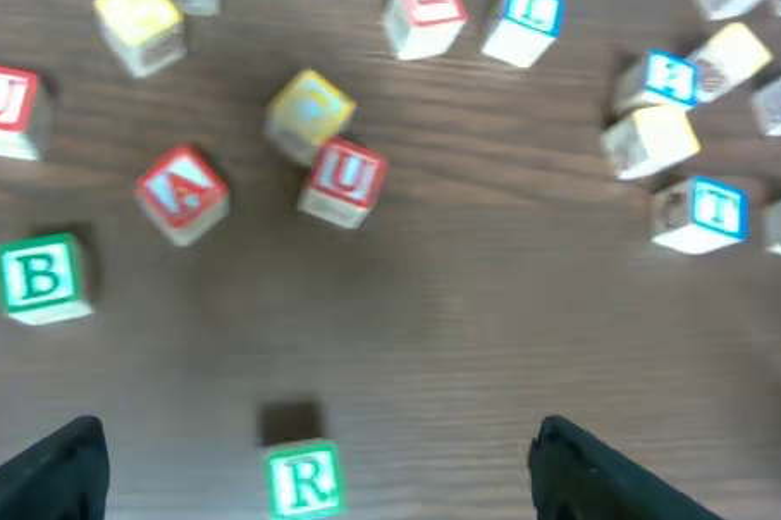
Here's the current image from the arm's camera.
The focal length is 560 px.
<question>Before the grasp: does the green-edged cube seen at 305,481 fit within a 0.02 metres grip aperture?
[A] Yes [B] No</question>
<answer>B</answer>
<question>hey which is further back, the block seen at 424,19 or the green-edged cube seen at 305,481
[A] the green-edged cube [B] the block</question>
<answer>B</answer>
